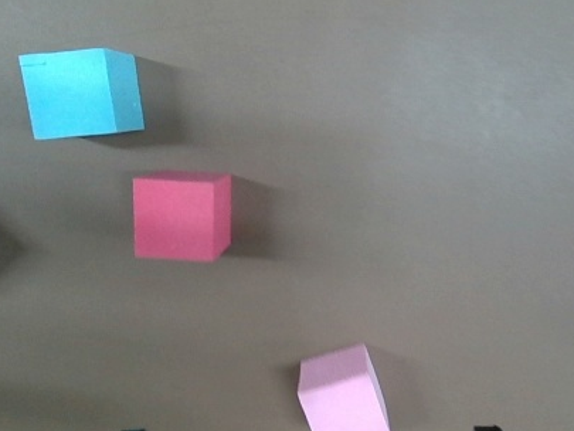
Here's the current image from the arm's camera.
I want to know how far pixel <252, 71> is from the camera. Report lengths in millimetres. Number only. 449
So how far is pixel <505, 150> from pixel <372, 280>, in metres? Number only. 0.155
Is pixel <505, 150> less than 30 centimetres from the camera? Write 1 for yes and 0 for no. 0
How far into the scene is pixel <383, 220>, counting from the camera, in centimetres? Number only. 45.7
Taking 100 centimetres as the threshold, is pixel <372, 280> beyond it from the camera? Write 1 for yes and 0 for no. 0
